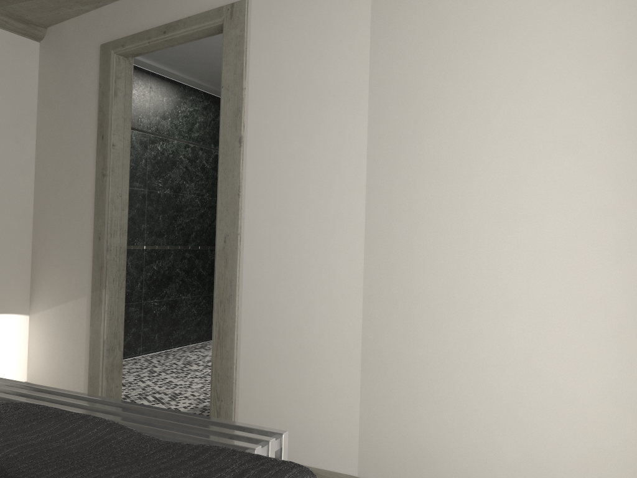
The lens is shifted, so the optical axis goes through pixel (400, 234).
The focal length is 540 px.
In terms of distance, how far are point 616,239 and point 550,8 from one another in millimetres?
992

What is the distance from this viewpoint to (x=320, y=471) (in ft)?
9.04

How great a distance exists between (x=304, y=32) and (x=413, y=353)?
176 cm

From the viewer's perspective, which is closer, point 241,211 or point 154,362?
point 241,211

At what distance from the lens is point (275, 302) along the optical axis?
2922 millimetres

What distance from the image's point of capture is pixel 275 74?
9.70 ft

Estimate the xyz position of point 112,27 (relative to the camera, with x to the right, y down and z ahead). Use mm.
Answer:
(-1993, -1444, 3777)

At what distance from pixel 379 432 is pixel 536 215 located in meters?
1.29

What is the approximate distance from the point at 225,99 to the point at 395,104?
1.08 metres

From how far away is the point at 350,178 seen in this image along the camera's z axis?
9.07ft

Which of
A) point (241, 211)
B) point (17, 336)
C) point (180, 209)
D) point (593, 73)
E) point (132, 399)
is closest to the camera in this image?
point (593, 73)

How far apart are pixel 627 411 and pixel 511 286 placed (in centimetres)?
64

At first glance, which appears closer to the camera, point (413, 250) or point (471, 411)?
point (471, 411)

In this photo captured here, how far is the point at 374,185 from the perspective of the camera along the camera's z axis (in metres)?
2.70

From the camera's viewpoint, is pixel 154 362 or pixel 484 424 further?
pixel 154 362

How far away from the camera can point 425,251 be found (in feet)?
8.32

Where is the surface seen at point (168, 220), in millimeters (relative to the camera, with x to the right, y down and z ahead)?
(-2382, -147, 5603)

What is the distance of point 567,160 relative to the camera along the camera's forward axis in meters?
2.19

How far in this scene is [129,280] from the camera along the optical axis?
5172mm

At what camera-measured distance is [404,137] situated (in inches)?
103

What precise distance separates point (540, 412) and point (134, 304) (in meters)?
4.34

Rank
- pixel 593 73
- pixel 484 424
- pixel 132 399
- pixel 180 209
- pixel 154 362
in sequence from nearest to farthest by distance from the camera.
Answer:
pixel 593 73 → pixel 484 424 → pixel 132 399 → pixel 154 362 → pixel 180 209

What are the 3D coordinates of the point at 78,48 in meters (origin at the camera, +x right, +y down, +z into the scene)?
(-2.38, -1.38, 4.02)
